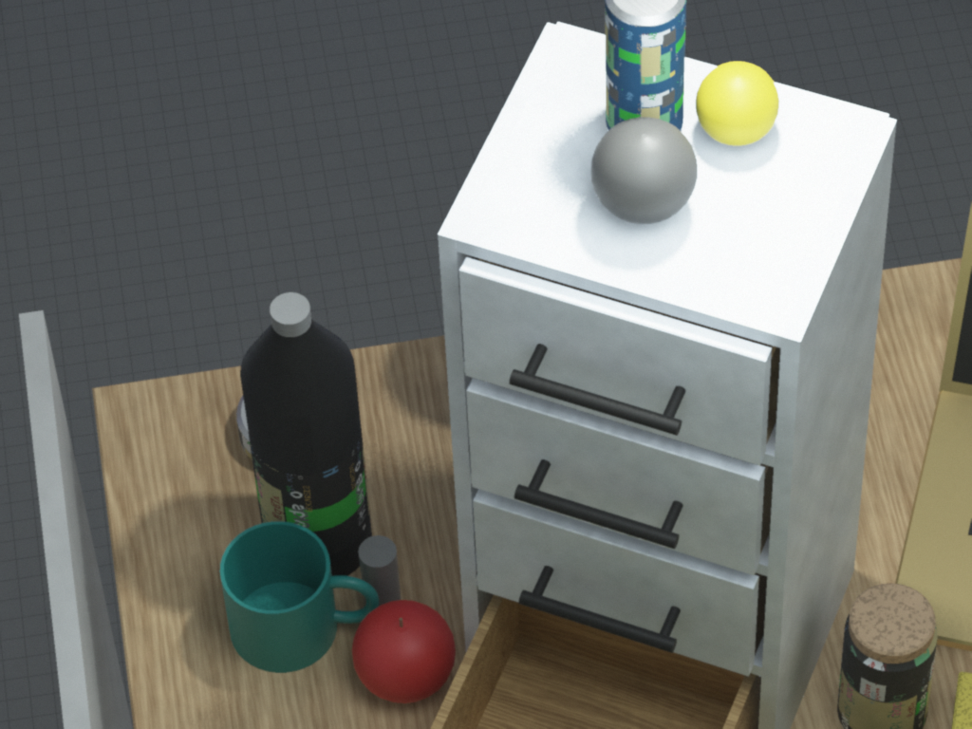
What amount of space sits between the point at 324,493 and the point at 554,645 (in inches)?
8.72

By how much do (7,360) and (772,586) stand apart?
170.2 centimetres

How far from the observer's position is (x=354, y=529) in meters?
2.872

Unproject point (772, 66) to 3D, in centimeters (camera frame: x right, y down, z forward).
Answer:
(34.4, -35.8, 432.6)

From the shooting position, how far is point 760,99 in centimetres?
240.0

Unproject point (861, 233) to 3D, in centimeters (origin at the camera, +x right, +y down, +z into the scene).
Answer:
(25.5, -8.9, 244.6)

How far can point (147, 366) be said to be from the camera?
4088 mm

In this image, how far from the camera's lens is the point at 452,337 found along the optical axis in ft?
8.172

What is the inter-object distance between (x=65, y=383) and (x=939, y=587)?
1.475 m

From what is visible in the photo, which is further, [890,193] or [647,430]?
[890,193]

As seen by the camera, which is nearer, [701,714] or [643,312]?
[643,312]

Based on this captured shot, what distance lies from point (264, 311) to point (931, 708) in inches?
58.19

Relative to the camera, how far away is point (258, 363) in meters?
2.719

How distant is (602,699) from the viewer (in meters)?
2.818

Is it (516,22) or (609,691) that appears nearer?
(609,691)

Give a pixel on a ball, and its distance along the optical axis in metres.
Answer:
(644, 170), 2.348 metres

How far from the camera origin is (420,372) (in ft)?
9.946

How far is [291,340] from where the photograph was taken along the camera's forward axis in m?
2.691

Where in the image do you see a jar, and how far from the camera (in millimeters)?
(887, 660), 2696 millimeters
